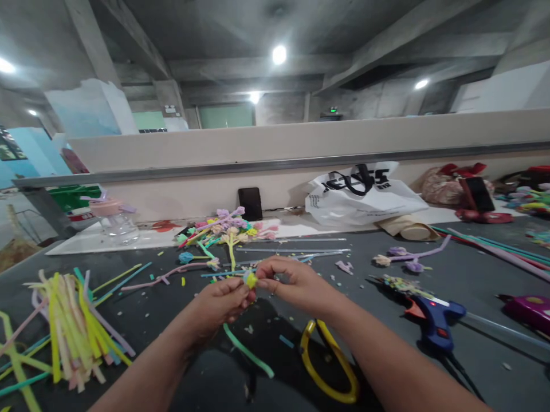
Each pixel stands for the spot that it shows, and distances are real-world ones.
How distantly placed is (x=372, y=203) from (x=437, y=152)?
40.9 cm

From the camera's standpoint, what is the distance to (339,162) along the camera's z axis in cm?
65.0

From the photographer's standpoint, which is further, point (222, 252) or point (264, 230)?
point (264, 230)

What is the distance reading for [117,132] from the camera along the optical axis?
1573 millimetres

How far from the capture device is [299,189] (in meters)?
0.719

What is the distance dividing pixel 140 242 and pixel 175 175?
1.036 feet

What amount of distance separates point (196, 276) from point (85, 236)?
0.535 m

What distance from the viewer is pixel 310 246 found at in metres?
0.515

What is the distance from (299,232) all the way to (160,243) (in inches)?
17.63

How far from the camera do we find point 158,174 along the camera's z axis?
504mm

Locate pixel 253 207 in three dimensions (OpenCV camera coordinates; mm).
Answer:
(-83, 7, 679)

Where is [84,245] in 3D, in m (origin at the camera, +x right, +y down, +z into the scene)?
(-0.642, 0.178, 0.503)

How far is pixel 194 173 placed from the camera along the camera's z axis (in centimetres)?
54.0

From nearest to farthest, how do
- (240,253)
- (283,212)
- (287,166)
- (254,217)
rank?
(240,253) → (287,166) → (254,217) → (283,212)

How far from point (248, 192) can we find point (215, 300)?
496 mm

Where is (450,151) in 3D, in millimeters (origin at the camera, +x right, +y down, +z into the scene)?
(615, -256, 752)

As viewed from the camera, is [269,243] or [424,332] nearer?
[424,332]

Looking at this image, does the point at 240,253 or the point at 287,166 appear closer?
the point at 240,253

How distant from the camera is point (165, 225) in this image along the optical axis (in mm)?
642

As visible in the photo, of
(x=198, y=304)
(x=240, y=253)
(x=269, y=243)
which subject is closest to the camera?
(x=198, y=304)

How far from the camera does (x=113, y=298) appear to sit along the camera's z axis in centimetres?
31.5

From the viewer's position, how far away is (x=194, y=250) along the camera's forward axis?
1.626 feet

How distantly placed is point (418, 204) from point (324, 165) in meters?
0.323
